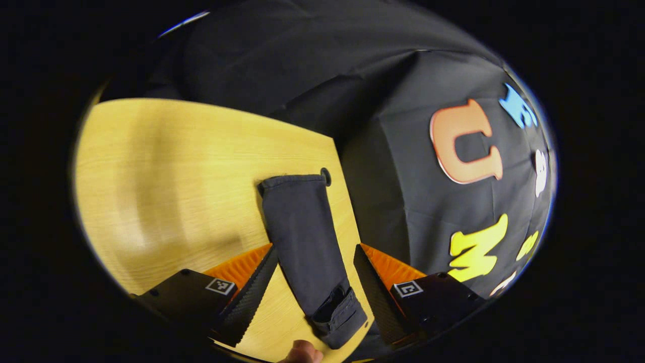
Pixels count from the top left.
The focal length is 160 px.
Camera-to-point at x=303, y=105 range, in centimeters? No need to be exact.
54
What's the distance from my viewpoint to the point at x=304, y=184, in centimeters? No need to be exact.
34
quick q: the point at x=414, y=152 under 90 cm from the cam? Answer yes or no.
yes
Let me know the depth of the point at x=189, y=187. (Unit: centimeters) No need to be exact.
15
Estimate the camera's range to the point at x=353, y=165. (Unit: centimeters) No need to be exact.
55
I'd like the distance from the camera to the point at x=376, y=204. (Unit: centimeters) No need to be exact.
53
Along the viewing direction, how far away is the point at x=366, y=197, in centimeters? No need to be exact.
54
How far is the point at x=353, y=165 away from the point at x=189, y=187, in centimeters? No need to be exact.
50
